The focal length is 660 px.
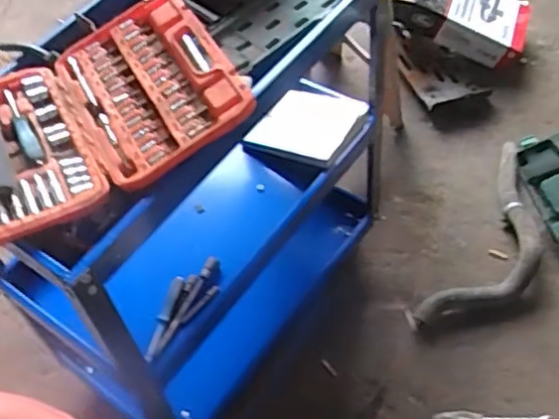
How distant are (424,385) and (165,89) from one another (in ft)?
2.647

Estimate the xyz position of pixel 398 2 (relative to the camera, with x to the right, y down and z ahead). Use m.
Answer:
(0.318, -0.553, 1.762)

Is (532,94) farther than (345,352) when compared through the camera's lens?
Yes

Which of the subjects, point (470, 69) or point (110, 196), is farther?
point (470, 69)

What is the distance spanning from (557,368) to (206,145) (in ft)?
2.948

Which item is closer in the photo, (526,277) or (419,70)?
(526,277)

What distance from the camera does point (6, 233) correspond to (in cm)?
71.6

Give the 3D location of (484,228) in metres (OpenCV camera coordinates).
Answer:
(0.456, 0.042, 1.506)

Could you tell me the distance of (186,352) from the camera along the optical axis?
1.030 meters

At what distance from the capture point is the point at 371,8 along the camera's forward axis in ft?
3.442

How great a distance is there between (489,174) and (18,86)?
3.680ft

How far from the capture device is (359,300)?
4.658ft

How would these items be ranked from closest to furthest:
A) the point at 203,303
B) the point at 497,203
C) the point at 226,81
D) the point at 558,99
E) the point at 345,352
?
the point at 226,81
the point at 203,303
the point at 345,352
the point at 497,203
the point at 558,99

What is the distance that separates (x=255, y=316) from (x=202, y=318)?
0.365 metres

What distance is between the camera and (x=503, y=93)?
68.56 inches

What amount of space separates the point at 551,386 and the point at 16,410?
113.8 centimetres

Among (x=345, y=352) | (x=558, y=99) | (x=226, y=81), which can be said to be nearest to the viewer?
(x=226, y=81)

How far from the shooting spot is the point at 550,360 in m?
1.315

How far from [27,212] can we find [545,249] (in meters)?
1.115

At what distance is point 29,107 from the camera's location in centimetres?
83.0

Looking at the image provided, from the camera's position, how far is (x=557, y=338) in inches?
52.93

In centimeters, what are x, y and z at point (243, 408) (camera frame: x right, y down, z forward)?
(-7.1, 38.9, 131.6)

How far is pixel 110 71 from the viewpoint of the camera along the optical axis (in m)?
0.843
